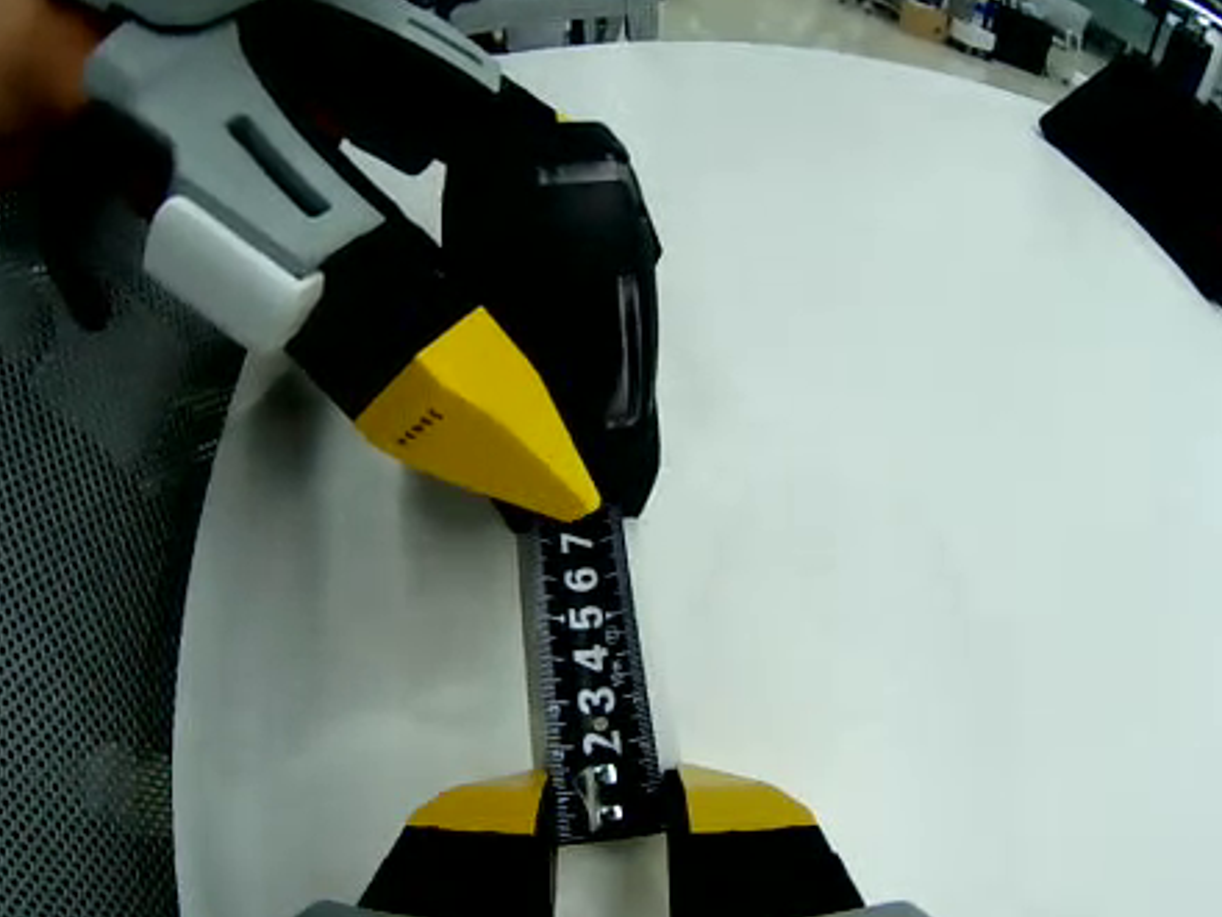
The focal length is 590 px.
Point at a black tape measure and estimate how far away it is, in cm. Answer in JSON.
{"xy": [587, 673], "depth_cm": 12.3}
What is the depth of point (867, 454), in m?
0.167
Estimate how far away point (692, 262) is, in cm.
21.4
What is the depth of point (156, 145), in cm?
6.2
